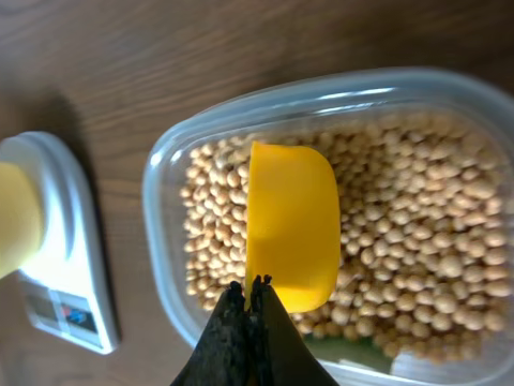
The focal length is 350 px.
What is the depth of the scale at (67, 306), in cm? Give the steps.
Real size ≈ 22.1 cm
Edge pixels: (32, 132), (78, 344)
Apparent size = √((78 - 32)² + (344 - 132)²) = 217 px
Distance from the camera = focal length · real size / apparent size = 350 · 22.1 / 217 = 35.6 cm
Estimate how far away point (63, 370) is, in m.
0.42
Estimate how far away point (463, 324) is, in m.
0.12
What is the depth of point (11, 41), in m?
0.38
